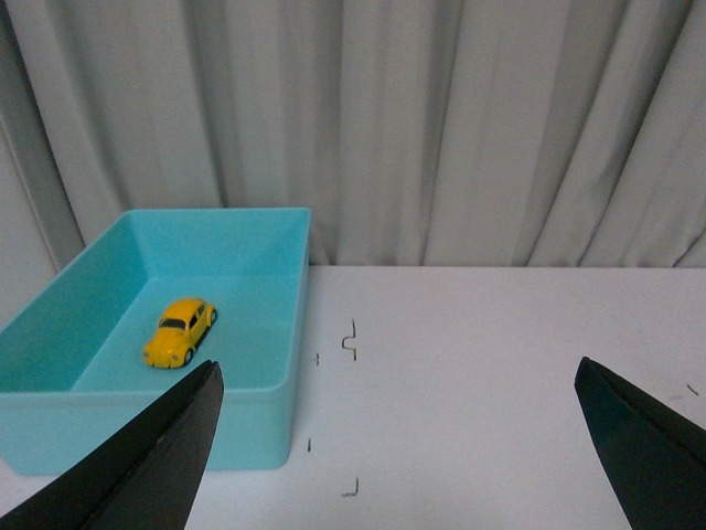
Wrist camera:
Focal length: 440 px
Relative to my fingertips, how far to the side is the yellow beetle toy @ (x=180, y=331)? That's 18.3 cm left.
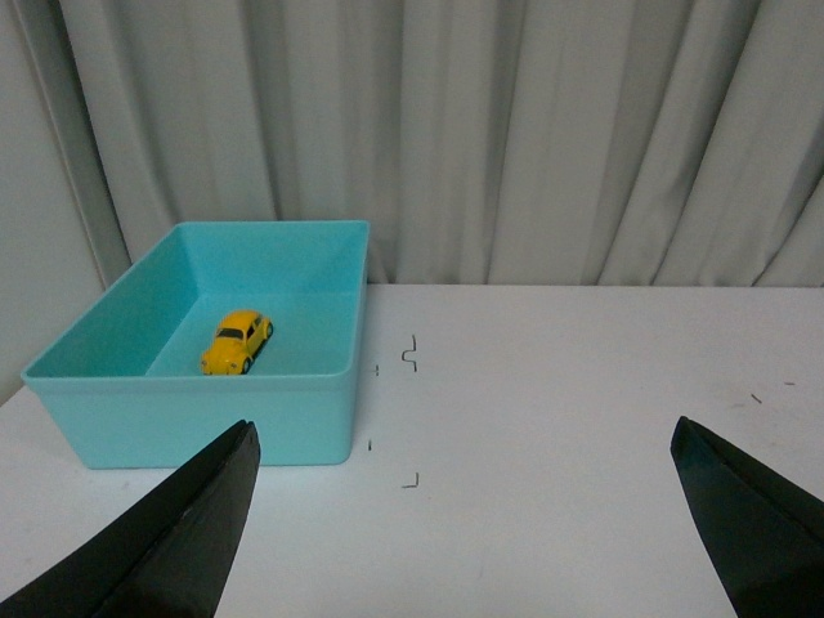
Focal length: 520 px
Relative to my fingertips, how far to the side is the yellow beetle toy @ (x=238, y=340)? That's 17.7 cm left.
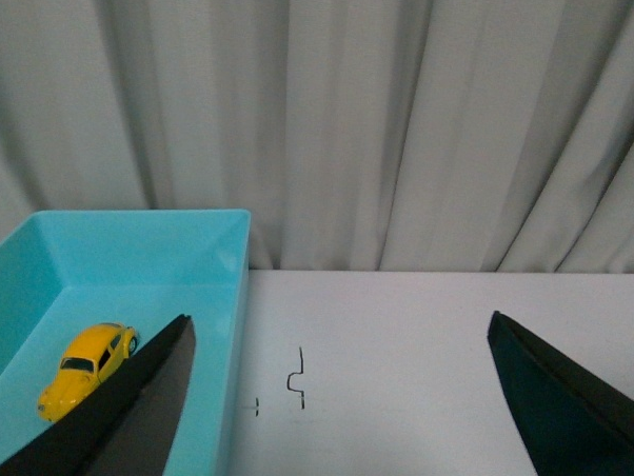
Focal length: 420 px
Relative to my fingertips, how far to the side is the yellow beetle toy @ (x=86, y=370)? That's 18.8 cm left.
